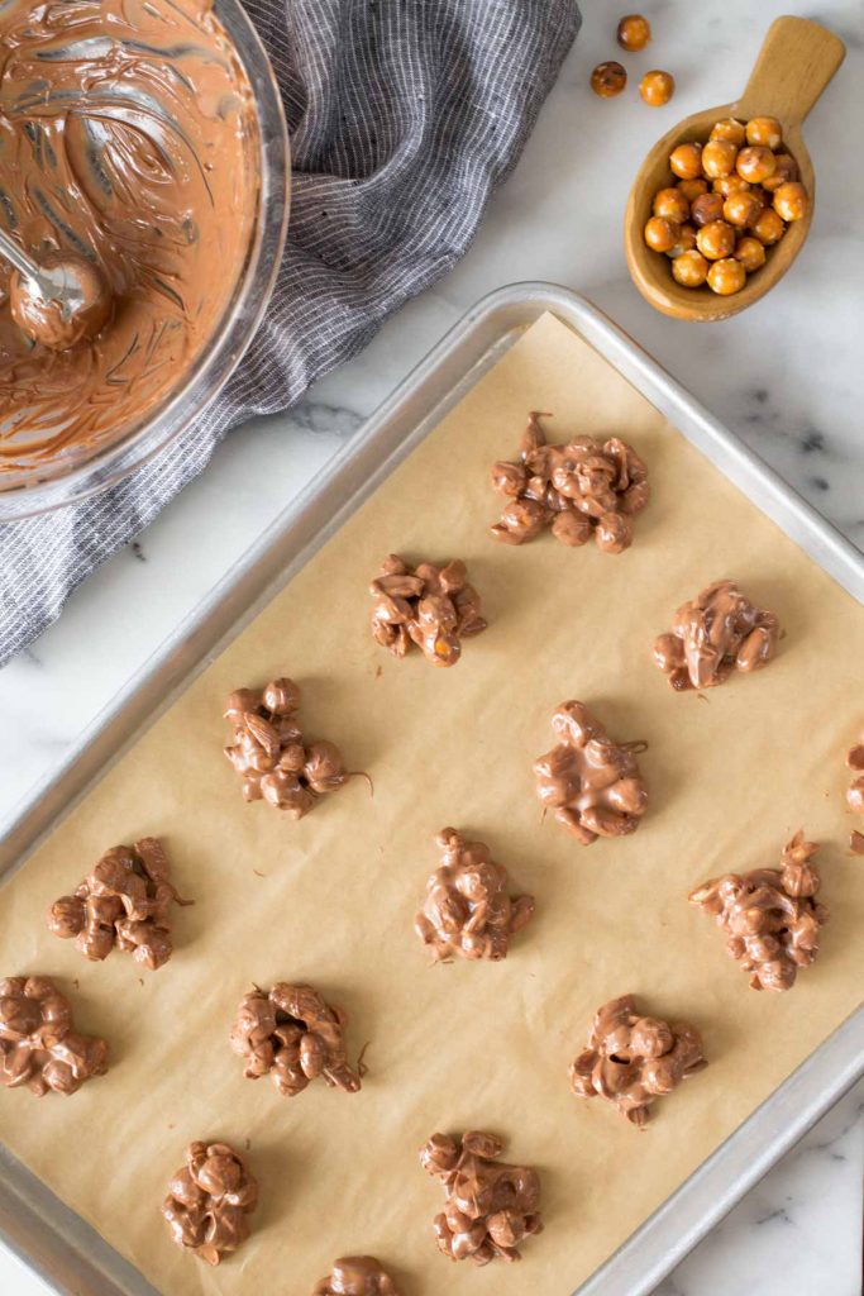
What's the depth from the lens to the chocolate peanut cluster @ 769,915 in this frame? The camera is 671 mm from the chocolate peanut cluster @ 769,915.
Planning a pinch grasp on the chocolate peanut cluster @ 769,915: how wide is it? I'd estimate 46 mm.
